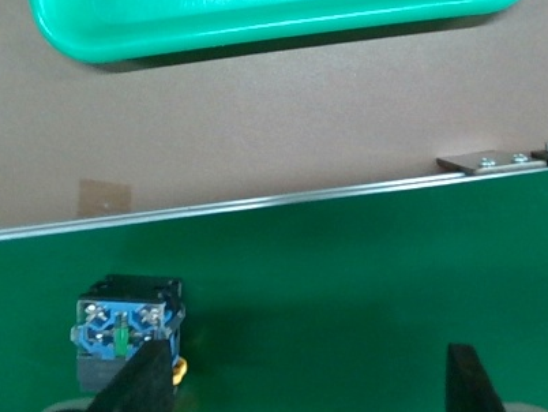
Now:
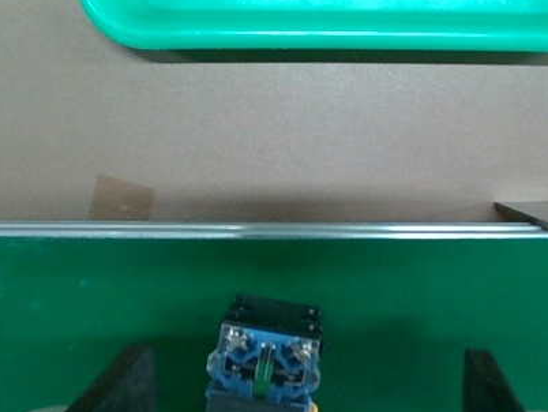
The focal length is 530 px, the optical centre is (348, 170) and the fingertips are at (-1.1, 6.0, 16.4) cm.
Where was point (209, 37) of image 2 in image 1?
[156, 44]
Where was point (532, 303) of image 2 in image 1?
[459, 240]
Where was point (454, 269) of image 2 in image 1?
[386, 219]
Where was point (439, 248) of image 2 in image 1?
[370, 203]
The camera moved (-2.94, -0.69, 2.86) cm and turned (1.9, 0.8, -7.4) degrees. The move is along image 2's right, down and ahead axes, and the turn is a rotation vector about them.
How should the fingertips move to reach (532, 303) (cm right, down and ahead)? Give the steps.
Same point in image 1: (459, 240)
Lens distortion: small
Corrected for the turn = (459, 240) rotated by (-1.9, -0.8, 7.4) degrees = (441, 271)
Disparity in x = 441 − 532 = -91 px
Pixels from centre = 441 − 348 = 93 px
Depth = (focal length × move right − pixels from centre × move ahead) / disparity = (530 × (-2.94) − 93 × 2.86) / (-91) = (-1558.2 − 265.98) / (-91) = -1824.18 / (-91) = 20.0 cm
Right of the camera = (x − centre x) × depth / focal length = (532 − 348) × 20.0 / 530 = 6.9 cm
Down from the camera = (y − centre y) × depth / focal length = (303 − 170) × 20.0 / 530 = 5.0 cm
From the fingertips = (right, down, depth) − fingertips = (6.9, 5.0, 20.0) − (-1.1, 6.0, 16.4) = (8.0, -1.0, 3.6) cm
Between the fingers? no
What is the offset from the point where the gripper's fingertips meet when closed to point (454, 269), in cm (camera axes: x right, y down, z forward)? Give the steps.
Same point in image 1: (386, 219)
Lens distortion: small
Corrected for the turn = (386, 219) rotated by (-1.9, -0.8, 7.4) degrees = (371, 241)
Disparity in x = 371 − 454 = -83 px
Pixels from centre = 371 − 348 = 23 px
Depth = (focal length × move right − pixels from centre × move ahead) / disparity = (530 × (-2.94) − 23 × 2.86) / (-83) = (-1558.2 − 65.78) / (-83) = -1623.98 / (-83) = 19.6 cm
Right of the camera = (x − centre x) × depth / focal length = (454 − 348) × 19.6 / 530 = 3.9 cm
Down from the camera = (y − centre y) × depth / focal length = (269 − 170) × 19.6 / 530 = 3.7 cm
From the fingertips = (right, down, depth) − fingertips = (3.9, 3.7, 19.6) − (-1.1, 6.0, 16.4) = (5.0, -2.3, 3.2) cm
Between the fingers? no
